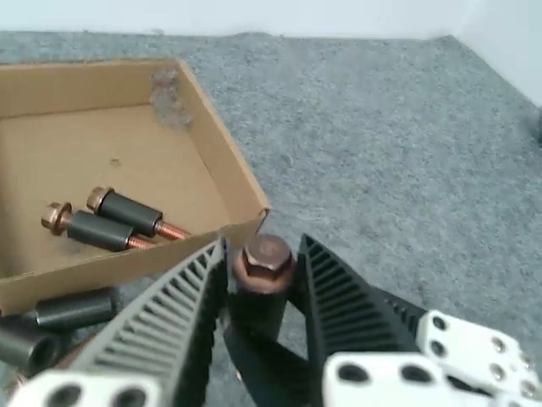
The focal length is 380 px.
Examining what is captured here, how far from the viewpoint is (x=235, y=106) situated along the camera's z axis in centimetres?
35.4

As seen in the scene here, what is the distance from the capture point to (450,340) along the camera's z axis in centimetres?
12.0

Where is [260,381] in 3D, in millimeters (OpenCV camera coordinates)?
(-2, 49, 106)

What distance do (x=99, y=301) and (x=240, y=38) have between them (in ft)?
1.143

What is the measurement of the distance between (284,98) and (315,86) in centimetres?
4.9

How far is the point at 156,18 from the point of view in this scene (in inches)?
15.27

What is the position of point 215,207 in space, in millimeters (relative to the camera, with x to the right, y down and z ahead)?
(-38, 1, 266)

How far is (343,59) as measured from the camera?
1.545ft

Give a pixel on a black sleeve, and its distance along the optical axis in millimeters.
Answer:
[255,310], 116 millimeters

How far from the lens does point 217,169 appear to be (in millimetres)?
272

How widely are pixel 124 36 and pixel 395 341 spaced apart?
39.6 cm

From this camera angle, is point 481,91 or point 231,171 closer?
point 231,171

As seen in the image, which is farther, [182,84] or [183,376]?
[182,84]

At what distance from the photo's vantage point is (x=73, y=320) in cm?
18.9

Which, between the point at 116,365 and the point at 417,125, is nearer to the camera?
the point at 116,365

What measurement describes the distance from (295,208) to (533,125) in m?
0.382

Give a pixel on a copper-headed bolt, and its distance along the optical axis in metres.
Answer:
(263, 259), 0.105 metres

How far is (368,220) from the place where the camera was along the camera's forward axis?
298 millimetres

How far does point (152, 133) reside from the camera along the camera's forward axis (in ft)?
0.974
